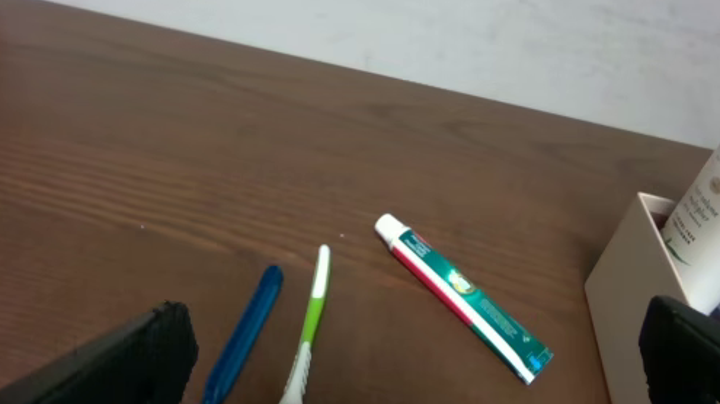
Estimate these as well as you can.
<question>What is the depth gap between the gripper fingertips and the toothpaste tube located at x=517, y=346, along the approach direction only? Measure in metres.</question>
<answer>0.136</answer>
<question>Along the approach vector, what's the offset from the TCP to the white cap located at x=389, y=225? Measure in metres.</question>
<answer>0.215</answer>
<question>How much higher or lower than the tool line is the toothpaste tube located at x=517, y=346, as seen by the wrist camera? Measure in metres.</question>
<answer>down: 0.157</answer>
